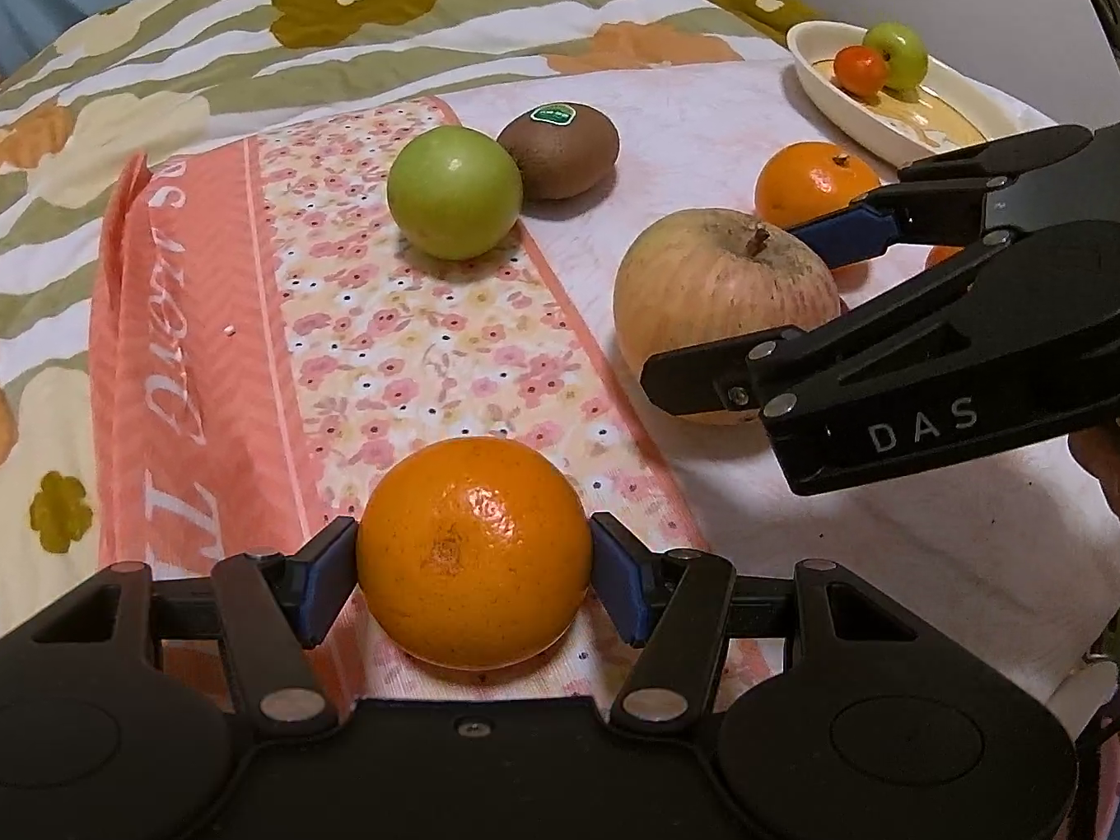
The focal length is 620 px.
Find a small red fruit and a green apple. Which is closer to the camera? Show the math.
Small red fruit: at (857, 67), depth ≈ 31.1 cm
Green apple: at (455, 187), depth ≈ 21.5 cm
Comparison: 21.5 < 31.1
Closer: green apple
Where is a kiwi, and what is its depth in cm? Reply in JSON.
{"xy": [560, 146], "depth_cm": 24.0}
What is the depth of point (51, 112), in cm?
67.3
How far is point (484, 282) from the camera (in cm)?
24.0
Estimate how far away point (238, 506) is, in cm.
17.3
